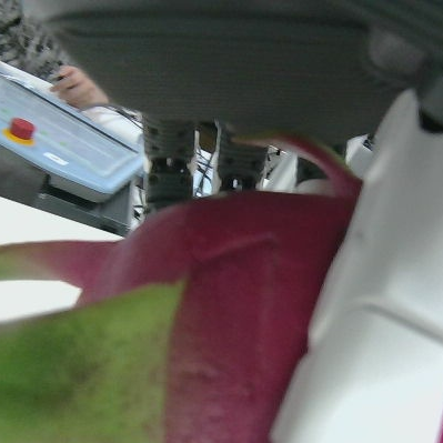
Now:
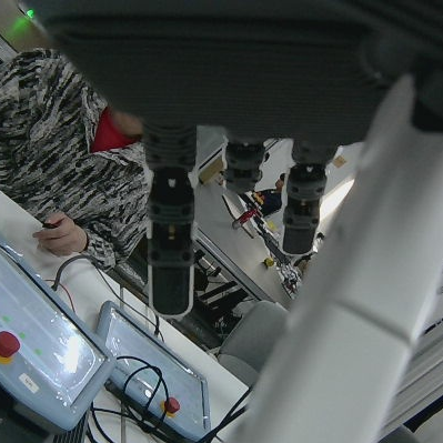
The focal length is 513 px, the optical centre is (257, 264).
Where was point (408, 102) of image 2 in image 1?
on the gripper
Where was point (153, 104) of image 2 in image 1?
on the gripper
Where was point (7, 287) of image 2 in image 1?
[20, 103]
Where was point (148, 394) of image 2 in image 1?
hidden
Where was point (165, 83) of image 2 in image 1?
on the gripper
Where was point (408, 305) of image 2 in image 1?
moved
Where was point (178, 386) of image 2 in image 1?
hidden
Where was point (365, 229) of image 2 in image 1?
moved
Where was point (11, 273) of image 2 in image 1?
[22, 94]
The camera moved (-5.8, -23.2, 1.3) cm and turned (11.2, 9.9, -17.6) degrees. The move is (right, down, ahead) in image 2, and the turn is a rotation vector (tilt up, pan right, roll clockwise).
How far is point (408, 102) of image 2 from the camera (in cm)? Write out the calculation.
In image 1: it moves with the camera, so can't triangulate
Estimated depth ≈ 7.5 cm
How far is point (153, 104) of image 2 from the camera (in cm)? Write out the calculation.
In image 1: it moves with the camera, so can't triangulate
Estimated depth ≈ 9.5 cm
